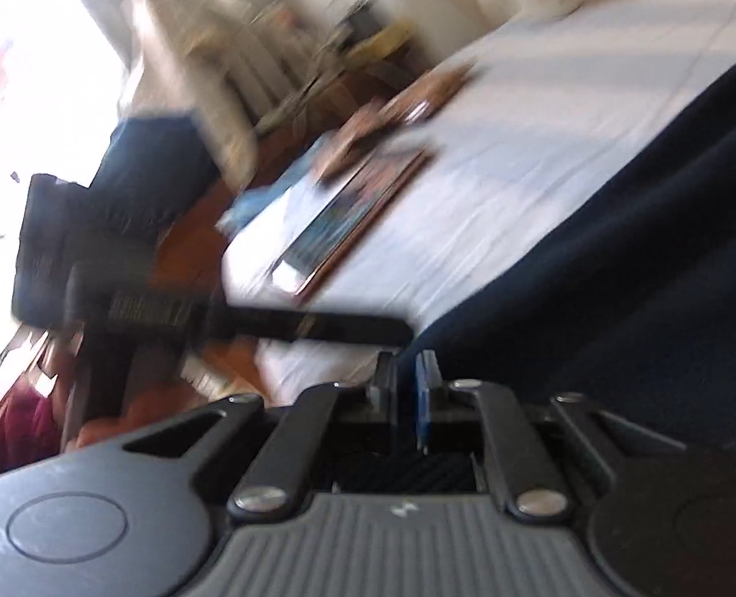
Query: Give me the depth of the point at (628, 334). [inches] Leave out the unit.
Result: 6.0
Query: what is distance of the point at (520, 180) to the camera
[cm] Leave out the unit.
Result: 28.3
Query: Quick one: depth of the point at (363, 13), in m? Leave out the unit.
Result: 0.687
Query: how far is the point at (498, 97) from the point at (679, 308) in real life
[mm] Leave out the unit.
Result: 316
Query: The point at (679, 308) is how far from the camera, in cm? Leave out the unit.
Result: 14.4
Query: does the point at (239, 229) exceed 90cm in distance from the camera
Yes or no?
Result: No.
